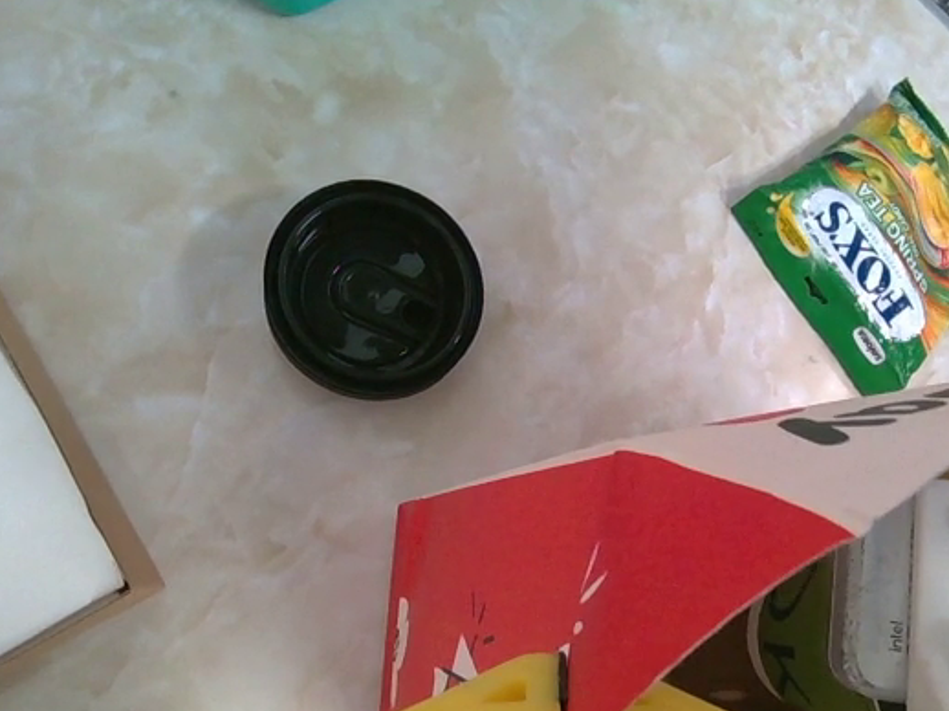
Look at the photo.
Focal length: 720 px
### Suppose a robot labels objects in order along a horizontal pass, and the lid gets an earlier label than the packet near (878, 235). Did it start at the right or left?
left

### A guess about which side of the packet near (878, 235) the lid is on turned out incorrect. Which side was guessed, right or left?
right

